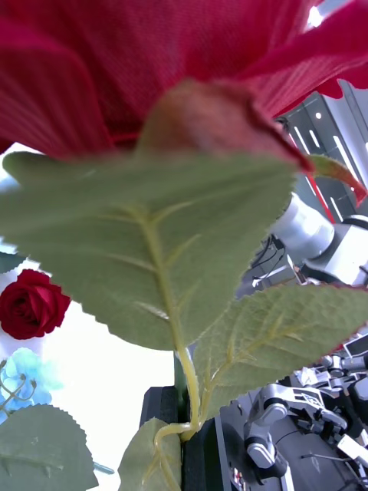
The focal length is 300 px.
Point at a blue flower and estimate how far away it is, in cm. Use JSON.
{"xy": [34, 380], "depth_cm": 29.5}
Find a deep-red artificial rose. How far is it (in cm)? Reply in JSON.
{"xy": [32, 304], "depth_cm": 38.0}
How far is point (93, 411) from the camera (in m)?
0.45
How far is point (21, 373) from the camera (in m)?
0.29
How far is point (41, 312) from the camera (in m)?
0.39
